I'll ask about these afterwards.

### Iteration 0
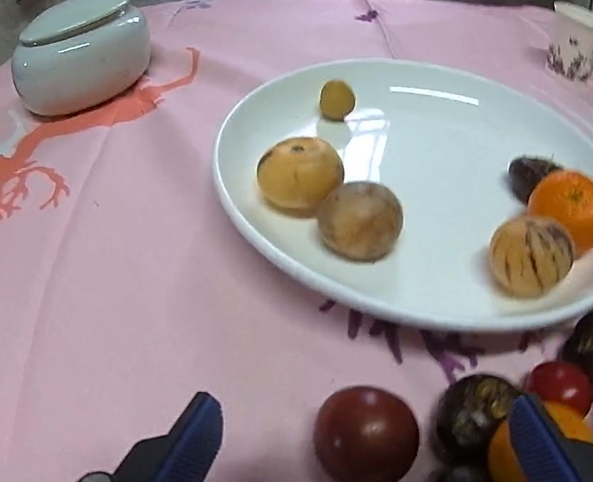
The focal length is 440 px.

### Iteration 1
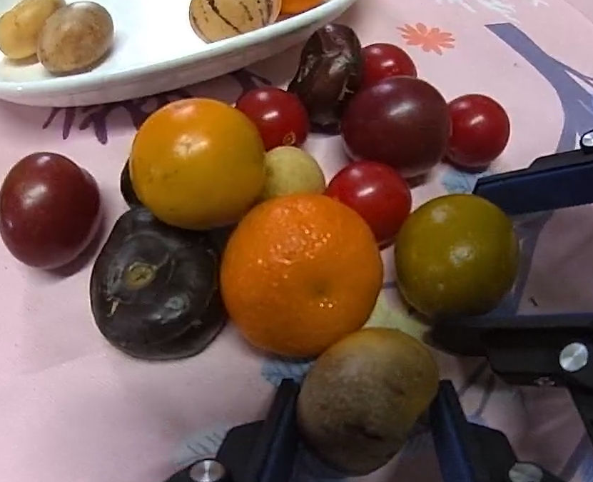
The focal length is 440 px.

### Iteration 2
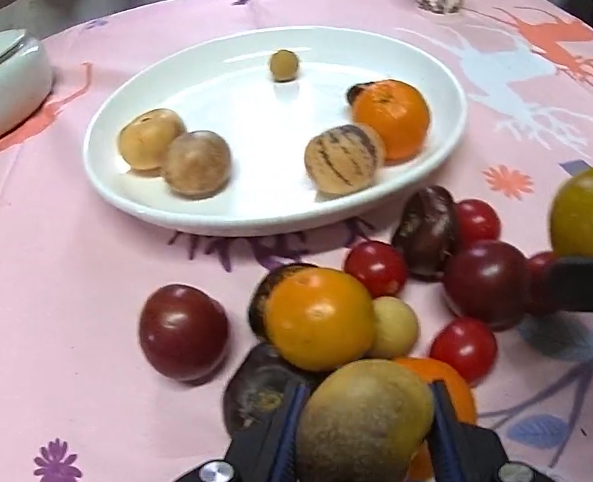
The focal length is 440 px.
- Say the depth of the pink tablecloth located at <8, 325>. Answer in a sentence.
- It's 0.209 m away.
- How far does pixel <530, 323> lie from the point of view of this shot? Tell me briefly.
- Somewhere near 0.185 m.
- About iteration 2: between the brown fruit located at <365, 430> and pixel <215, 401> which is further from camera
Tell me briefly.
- Farther: pixel <215, 401>
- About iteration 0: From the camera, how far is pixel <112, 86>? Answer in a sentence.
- The camera is 0.348 m from pixel <112, 86>.
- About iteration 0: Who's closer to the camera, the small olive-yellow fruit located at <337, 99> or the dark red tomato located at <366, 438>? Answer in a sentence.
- It looks like the dark red tomato is nearer.
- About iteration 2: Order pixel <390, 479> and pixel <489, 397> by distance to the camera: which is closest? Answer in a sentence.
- Pixel <390, 479> sits closer.
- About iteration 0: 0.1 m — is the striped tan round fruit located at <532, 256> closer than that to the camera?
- no
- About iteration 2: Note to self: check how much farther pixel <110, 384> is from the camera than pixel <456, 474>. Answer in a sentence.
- It's 0.109 m farther away.
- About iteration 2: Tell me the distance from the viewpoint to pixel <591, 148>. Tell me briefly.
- Close to 0.270 m.
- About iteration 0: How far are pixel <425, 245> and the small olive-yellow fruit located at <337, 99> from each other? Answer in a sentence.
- I'd say 0.134 m.
